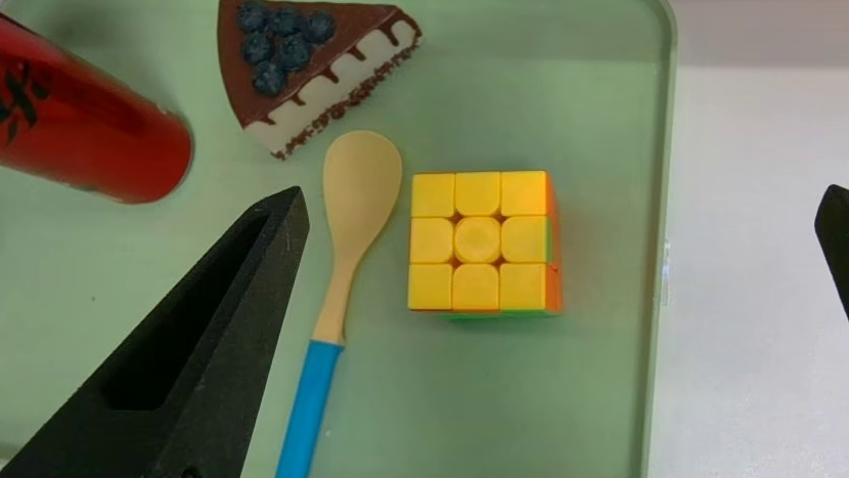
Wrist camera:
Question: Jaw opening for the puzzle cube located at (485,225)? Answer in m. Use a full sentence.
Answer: The real width of the puzzle cube located at (485,225) is roughly 0.059 m.

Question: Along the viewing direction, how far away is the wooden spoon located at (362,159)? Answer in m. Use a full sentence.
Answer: Measured from the camera, the wooden spoon located at (362,159) is 0.326 m away.

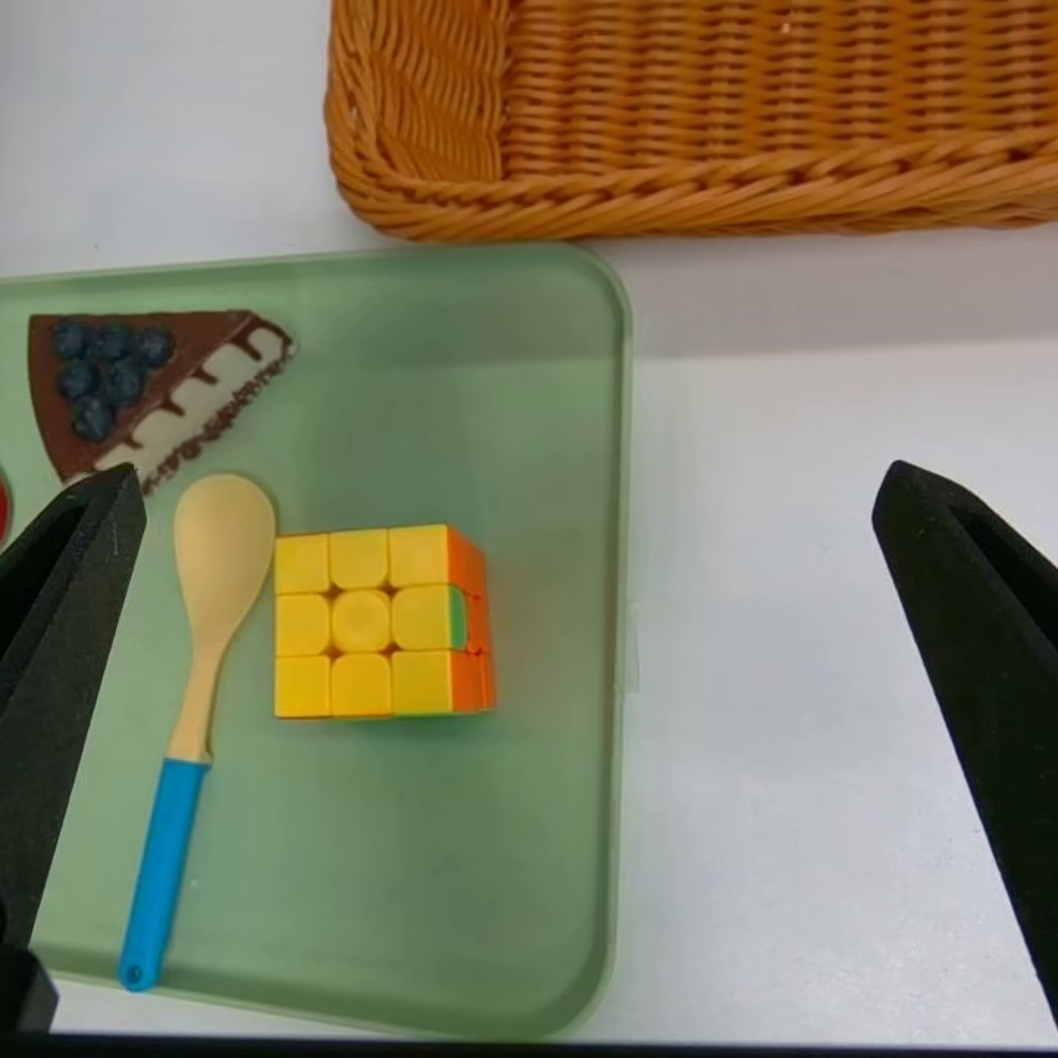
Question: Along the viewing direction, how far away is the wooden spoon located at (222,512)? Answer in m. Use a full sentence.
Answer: Measured from the camera, the wooden spoon located at (222,512) is 0.352 m away.

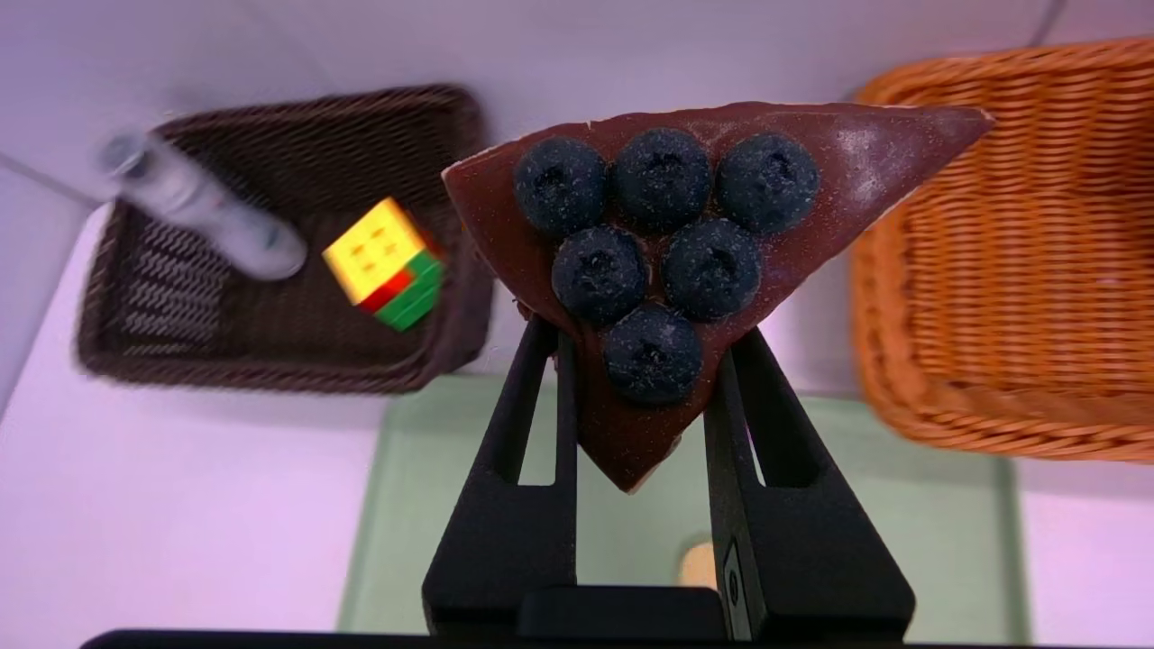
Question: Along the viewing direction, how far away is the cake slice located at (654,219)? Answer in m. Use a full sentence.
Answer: Measured from the camera, the cake slice located at (654,219) is 0.084 m away.

